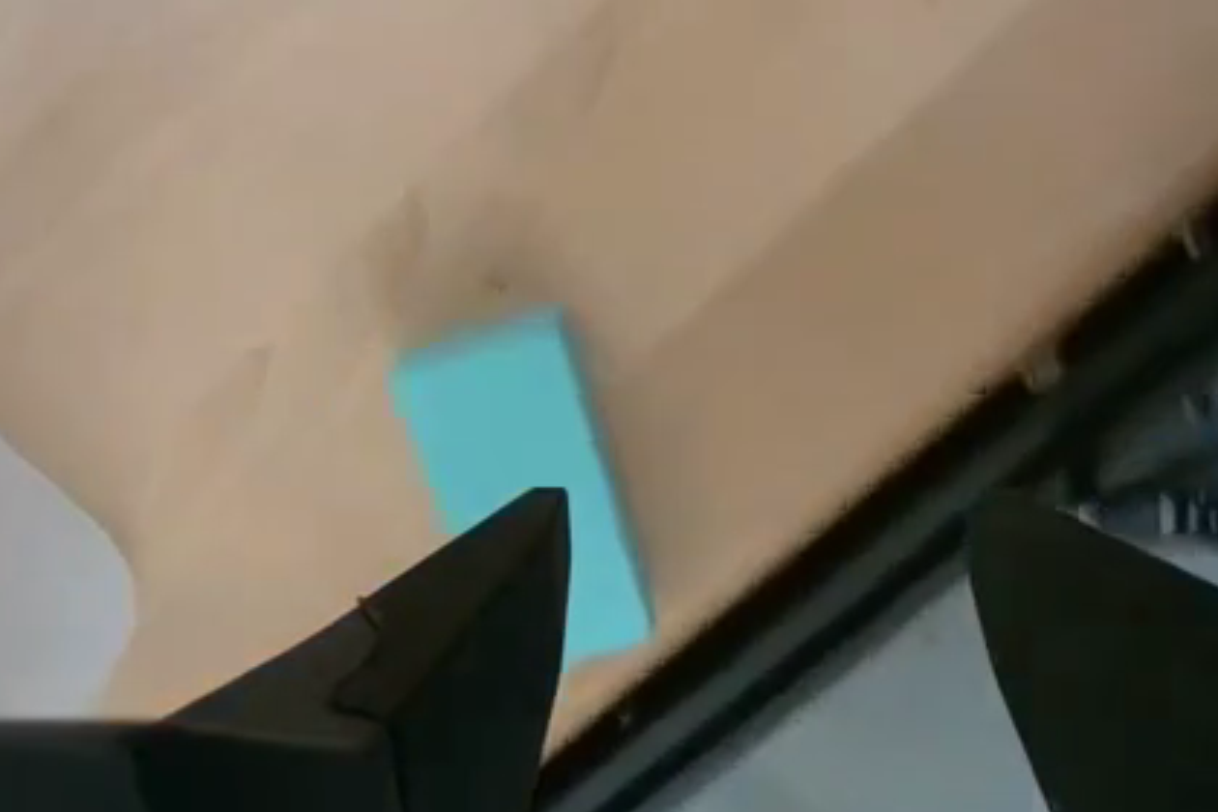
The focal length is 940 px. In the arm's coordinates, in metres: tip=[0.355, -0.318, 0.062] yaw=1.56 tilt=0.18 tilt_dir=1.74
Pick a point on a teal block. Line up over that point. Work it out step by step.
Teal block: at (491, 392)
Where the gripper would land: (652, 346)
Error right in the picture ~ -0.031 m
Error up in the picture ~ -0.003 m
Picture right, in the arm's axes = (cos(yaw), sin(yaw)) = (cos(1.56), sin(1.56)) = (0.011, 1.000)
Picture up, in the arm's axes = (-sin(yaw), cos(yaw)) = (-1.000, 0.011)
Move = error right * picture right + error up * picture up = -0.031 * (0.011, 1.000) + (-0.003) * (-1.000, 0.011) = (0.003, -0.031) m
New position = tip + move = (0.355, -0.318) + (0.003, -0.031) = (0.358, -0.349) m
Length of the move = sqrt(0.003**2 + (-0.031)**2) = 0.031 m
Lined up to begin with (within 0.02 m)? 0.031 >= 0.02, so no
